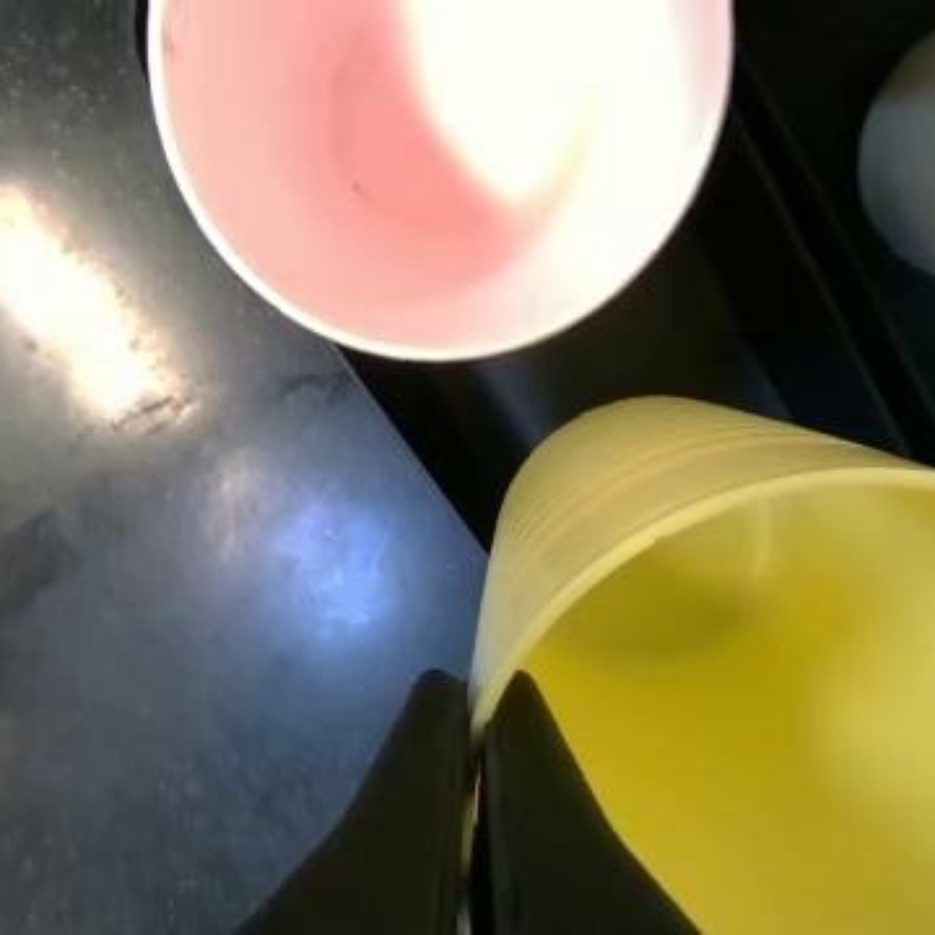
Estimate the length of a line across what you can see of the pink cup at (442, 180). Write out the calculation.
True size ≈ 6.8 cm
Edges: (177, 180), (697, 180)
Size in the image = 697 − 177 = 520 px
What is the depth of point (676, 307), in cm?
19.6
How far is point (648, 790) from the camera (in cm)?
13.5
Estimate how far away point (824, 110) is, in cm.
18.1
